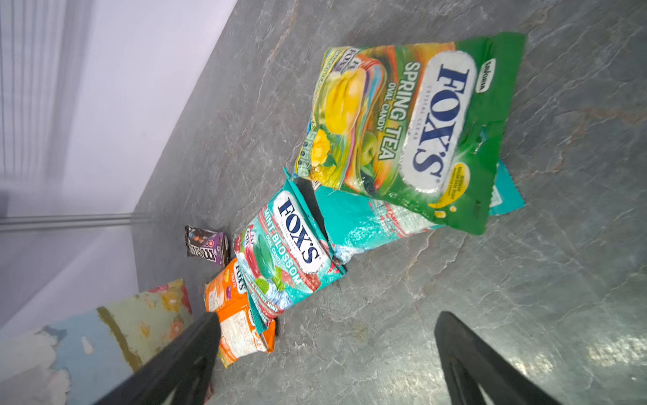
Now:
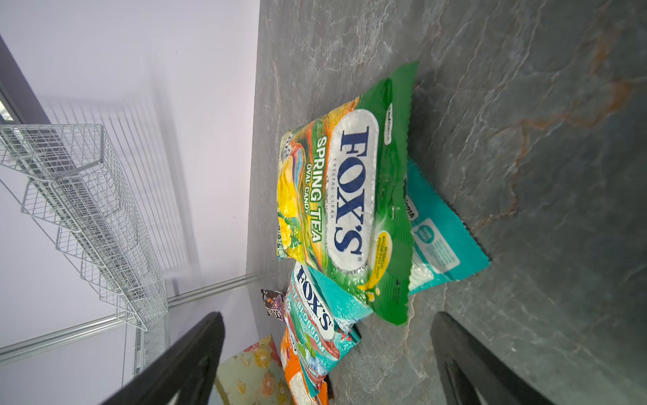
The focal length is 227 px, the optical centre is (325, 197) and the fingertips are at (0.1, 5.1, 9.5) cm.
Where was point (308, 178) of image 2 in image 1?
[390, 96]
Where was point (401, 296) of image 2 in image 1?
[481, 212]
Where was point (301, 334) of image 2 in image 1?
[268, 268]
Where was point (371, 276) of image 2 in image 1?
[444, 197]
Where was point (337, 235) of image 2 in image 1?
[418, 155]
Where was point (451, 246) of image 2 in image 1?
[498, 189]
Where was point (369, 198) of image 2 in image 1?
[457, 131]
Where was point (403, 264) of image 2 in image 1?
[484, 188]
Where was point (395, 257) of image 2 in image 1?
[474, 183]
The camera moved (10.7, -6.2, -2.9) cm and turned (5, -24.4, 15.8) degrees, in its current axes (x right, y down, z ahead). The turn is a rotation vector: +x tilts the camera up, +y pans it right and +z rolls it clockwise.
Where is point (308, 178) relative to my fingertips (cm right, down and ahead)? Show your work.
In image 1: (390, 96)
Lens distortion: small
Without the rotation = (390, 96) rotated by (-5, 24.4, -15.8) degrees = (473, 69)
Disparity in x = 473 − 308 = 165 px
Pixels from centre = 473 − 325 = 148 px
Depth = (focal length × move right − pixels from centre × move ahead) ÷ disparity = (227 × 10.7 − 148 × (-2.9)) ÷ 165 = (2428.9 − (-429.2)) ÷ 165 = 2858.1 ÷ 165 = 17.3 cm
Right of the camera ≈ -1.2 cm
Down from the camera ≈ -1.3 cm
From the fingertips = (right, down, depth) − fingertips = (-1.2, -1.3, 17.3) − (0.1, 5.1, 9.5) = (-1.3, -6.4, 7.8) cm
Would closing now pinch that exact spot? no
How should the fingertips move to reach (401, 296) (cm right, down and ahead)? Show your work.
In image 1: (481, 212)
Lens distortion: small
Without the rotation = (481, 212) rotated by (-5, 24.4, -15.8) degrees = (700, 159)
Disparity in x = 700 − 401 = 299 px
Pixels from centre = 700 − 325 = 375 px
Depth = (focal length × move right − pixels from centre × move ahead) ÷ disparity = (227 × 10.7 − 375 × (-2.9)) ÷ 299 = (2428.9 − (-1087.5)) ÷ 299 = 3516.4 ÷ 299 = 11.8 cm
Right of the camera ≈ 4.0 cm
Down from the camera ≈ 4.8 cm
From the fingertips = (right, down, depth) − fingertips = (4.0, 4.8, 11.8) − (0.1, 5.1, 9.5) = (3.9, -0.3, 2.3) cm
Would closing now pinch that exact spot? no
